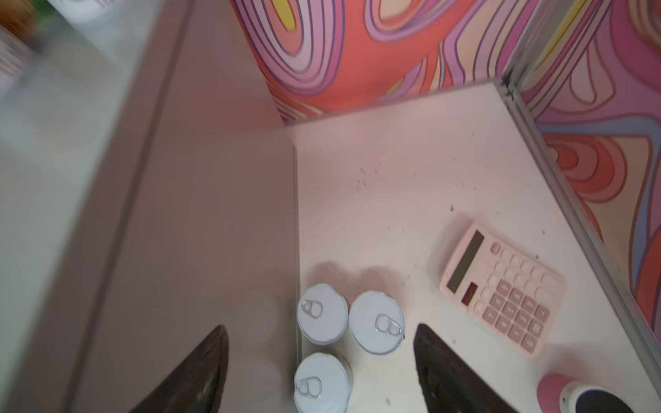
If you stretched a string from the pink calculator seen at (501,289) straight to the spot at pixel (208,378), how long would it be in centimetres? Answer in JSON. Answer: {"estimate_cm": 39.7}
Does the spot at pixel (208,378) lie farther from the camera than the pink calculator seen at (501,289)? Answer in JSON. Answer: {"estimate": false}
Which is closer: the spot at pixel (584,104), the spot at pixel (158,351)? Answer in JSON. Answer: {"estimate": "spot at pixel (158,351)"}
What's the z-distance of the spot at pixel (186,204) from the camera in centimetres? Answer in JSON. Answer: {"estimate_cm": 16.0}
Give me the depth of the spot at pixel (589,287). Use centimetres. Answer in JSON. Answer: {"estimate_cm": 32.9}
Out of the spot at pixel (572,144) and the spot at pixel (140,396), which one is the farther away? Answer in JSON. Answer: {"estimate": "spot at pixel (572,144)"}
